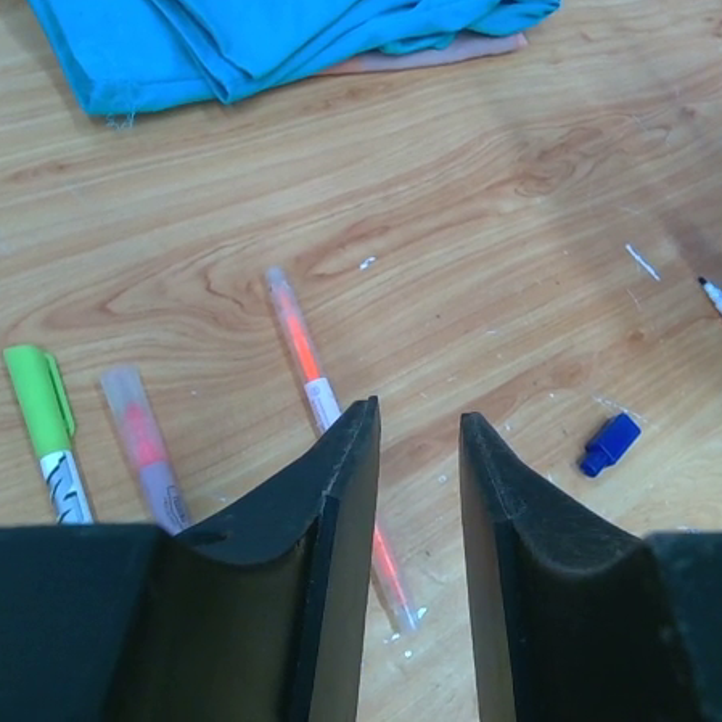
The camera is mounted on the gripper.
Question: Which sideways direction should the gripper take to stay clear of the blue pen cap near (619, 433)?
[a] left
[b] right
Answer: [a] left

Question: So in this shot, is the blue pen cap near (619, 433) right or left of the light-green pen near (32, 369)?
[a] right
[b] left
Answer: [a] right

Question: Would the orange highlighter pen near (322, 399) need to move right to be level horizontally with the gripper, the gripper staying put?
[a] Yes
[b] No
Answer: [a] Yes

